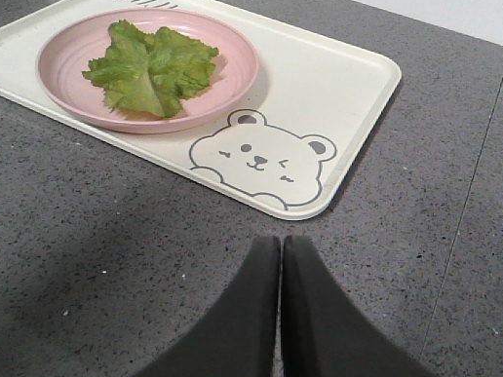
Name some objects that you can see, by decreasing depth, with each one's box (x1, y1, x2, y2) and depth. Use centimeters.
pink plate: [37, 9, 258, 133]; 45.9 cm
green lettuce leaf: [83, 19, 218, 118]; 43.5 cm

